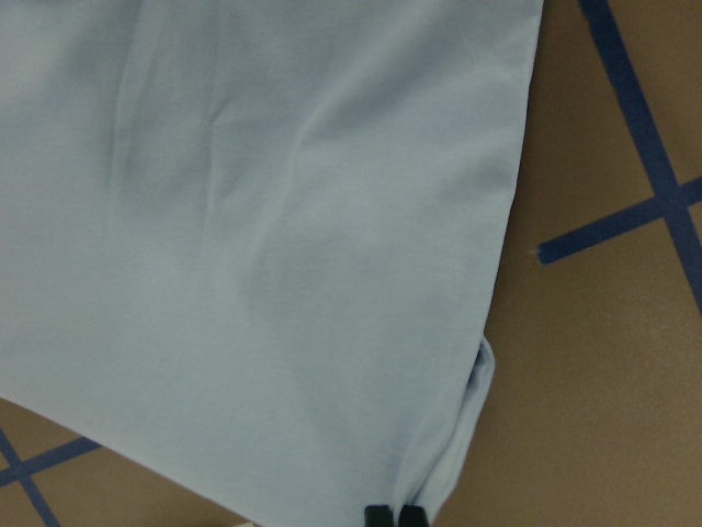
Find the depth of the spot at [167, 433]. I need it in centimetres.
about 28.2 cm
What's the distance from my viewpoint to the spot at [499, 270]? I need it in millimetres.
about 239 mm
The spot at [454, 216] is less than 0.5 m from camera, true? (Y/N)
Y
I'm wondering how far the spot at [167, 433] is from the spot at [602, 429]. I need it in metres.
about 0.227 m
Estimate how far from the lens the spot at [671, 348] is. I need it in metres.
about 0.230 m
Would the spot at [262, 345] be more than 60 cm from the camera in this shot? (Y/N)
N
